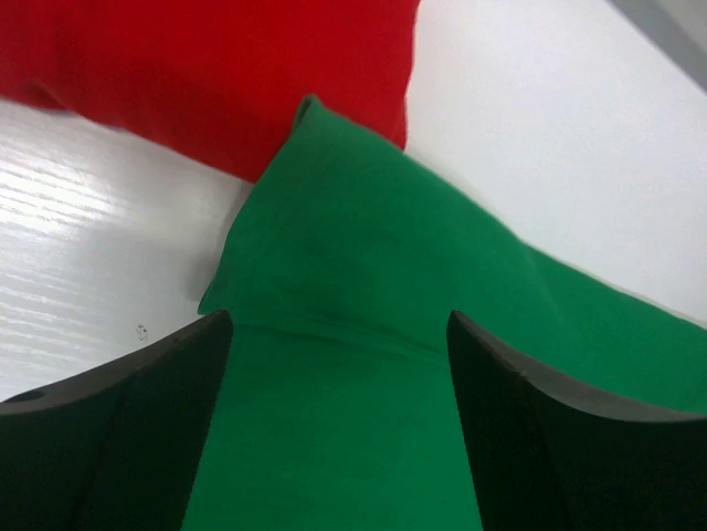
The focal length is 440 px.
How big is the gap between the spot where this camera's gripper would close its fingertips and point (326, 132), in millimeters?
78

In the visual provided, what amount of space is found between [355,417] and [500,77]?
0.217 m

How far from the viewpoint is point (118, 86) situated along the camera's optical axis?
0.149 metres

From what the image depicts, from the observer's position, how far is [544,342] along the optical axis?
0.294 metres

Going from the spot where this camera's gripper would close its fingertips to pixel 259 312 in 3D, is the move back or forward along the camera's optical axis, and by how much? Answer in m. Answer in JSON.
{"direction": "forward", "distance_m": 0.061}

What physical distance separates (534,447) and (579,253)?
0.887 ft

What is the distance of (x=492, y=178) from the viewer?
0.873 feet

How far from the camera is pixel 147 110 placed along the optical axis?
0.158 metres

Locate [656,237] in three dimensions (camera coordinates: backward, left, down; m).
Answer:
(-0.347, -0.245, -0.026)

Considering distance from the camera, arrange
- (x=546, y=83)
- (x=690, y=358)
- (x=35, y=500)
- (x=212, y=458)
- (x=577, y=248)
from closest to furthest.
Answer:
(x=35, y=500) < (x=212, y=458) < (x=546, y=83) < (x=577, y=248) < (x=690, y=358)

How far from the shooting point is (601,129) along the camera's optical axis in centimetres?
30.1

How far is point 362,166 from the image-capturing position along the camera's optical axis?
191mm

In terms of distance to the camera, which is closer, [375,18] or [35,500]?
[35,500]

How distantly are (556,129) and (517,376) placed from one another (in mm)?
246

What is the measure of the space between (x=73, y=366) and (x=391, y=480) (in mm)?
187

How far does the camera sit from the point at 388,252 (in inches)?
8.84

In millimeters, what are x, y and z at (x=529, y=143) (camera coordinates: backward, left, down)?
(-275, -112, -80)

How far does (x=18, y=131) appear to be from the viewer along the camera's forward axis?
0.165 m

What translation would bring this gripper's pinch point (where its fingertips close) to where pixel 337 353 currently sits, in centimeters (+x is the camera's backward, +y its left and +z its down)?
(-8.6, 0.3, 2.9)

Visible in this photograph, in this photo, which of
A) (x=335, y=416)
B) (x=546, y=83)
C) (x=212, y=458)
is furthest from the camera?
(x=546, y=83)

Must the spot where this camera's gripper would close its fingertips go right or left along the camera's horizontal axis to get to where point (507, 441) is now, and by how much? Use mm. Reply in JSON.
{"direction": "right", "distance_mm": 38}

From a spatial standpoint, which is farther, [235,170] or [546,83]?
[546,83]

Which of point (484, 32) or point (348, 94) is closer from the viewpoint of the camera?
point (348, 94)

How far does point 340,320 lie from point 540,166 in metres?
0.168

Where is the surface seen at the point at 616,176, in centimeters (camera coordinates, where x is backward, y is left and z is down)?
(-31.5, -19.3, -6.8)

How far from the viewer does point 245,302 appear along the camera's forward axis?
0.205 meters

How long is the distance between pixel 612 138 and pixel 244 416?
306mm
